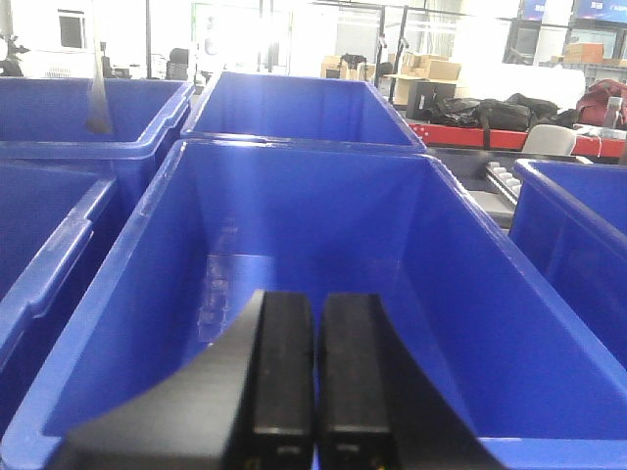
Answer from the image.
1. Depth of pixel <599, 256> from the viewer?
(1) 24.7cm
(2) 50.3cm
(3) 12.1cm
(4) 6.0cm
2
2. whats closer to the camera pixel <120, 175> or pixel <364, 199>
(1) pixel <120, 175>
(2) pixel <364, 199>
1
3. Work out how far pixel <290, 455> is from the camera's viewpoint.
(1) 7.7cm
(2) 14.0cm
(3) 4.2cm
1
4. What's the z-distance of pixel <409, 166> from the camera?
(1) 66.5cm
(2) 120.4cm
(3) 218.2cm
1
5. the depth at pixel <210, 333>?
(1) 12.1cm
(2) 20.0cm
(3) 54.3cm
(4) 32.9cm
3
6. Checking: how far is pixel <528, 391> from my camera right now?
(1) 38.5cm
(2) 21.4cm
1
